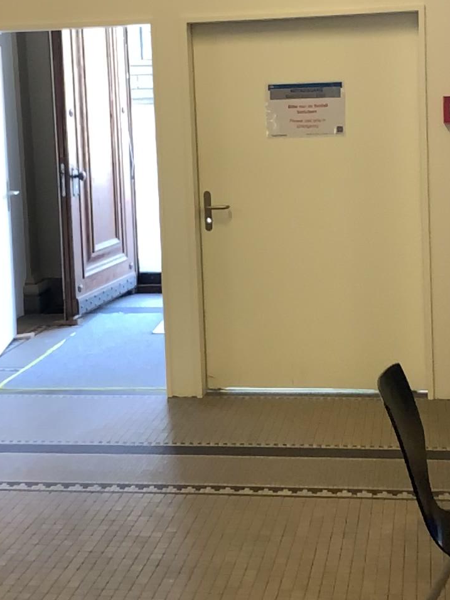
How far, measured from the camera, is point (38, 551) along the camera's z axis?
12.1 feet

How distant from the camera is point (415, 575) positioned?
3.39 m

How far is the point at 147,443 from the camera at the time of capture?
4736mm

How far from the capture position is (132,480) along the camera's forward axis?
4.31 meters

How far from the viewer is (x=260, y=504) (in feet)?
13.2
